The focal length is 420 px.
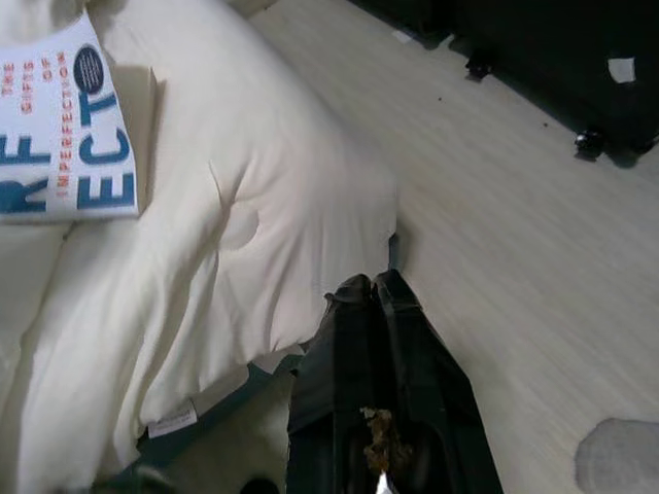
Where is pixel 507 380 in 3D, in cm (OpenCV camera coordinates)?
(27.2, 21.1, 63.6)

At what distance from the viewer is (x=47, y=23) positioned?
33.6 centimetres

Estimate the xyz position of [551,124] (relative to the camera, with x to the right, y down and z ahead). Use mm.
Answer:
(455, -243, 850)

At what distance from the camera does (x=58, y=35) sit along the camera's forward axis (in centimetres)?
31.0

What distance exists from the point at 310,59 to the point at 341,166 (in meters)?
0.763

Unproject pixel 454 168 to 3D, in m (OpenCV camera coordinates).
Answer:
(0.251, -0.149, 0.836)

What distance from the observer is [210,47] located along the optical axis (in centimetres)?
38.5

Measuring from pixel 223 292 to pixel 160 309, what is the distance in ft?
0.168

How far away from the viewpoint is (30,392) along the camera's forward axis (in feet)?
0.884

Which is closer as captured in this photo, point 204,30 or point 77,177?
point 77,177

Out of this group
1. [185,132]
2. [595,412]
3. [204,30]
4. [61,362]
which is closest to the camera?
[61,362]

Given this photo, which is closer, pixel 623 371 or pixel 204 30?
pixel 204 30

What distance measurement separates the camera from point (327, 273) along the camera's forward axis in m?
0.370

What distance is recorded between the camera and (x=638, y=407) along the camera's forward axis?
59.4cm

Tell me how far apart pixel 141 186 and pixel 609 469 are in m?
0.658

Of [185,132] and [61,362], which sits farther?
[185,132]

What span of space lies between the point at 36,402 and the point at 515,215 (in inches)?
29.68

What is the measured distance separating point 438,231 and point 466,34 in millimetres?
435

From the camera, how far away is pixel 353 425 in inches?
2.46

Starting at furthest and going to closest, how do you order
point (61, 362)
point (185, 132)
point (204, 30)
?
1. point (204, 30)
2. point (185, 132)
3. point (61, 362)

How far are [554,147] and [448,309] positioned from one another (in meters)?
0.410

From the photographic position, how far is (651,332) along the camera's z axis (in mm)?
639

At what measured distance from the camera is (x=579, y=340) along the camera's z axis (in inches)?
25.59
